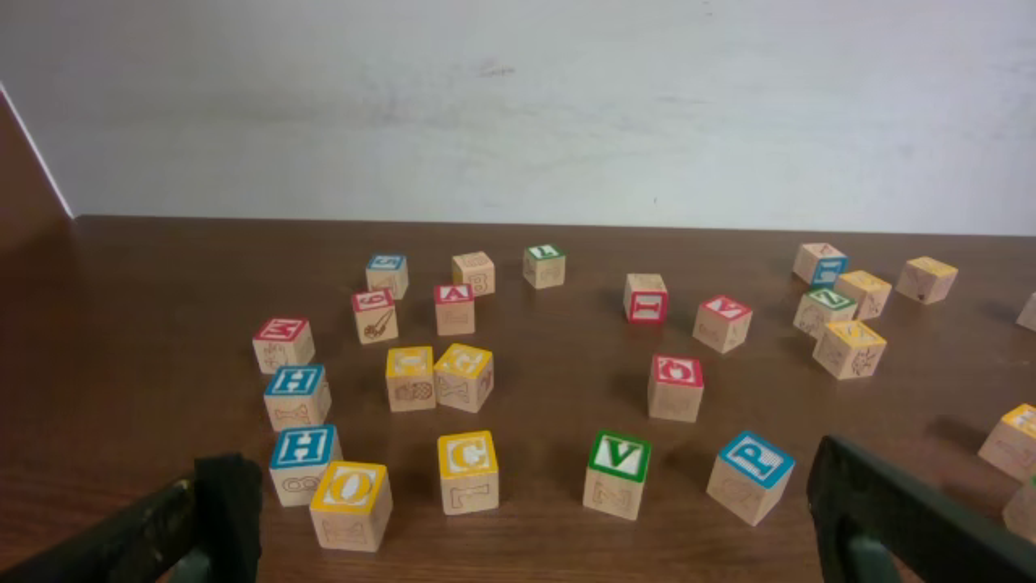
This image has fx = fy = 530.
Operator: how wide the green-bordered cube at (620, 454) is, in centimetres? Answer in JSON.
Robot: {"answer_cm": 2.9}
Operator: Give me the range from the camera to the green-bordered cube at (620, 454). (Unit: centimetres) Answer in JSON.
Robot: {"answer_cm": 28.4}
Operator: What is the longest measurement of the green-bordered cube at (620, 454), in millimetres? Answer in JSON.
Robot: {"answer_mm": 41}
